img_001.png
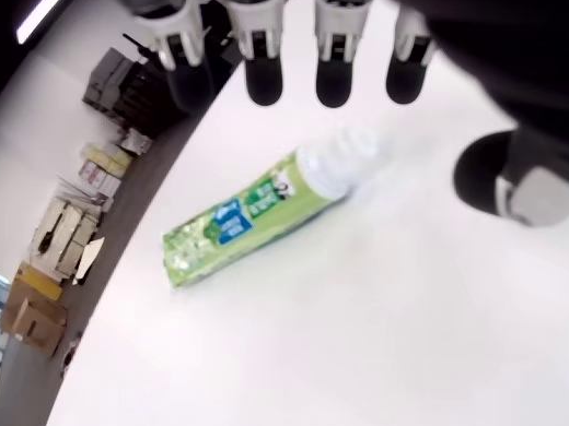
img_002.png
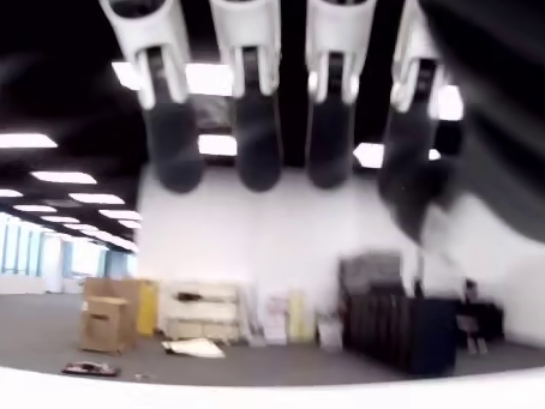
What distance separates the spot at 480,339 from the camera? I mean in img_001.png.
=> Approximately 10.3 cm.
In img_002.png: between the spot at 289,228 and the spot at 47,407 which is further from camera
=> The spot at 289,228.
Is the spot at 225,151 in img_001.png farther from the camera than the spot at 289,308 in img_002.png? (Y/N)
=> N.
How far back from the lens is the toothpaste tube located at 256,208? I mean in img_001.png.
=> Approximately 18.6 cm.
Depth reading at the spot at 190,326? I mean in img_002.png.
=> Approximately 628.5 cm.
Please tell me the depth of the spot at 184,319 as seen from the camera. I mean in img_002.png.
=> Approximately 627.8 cm.
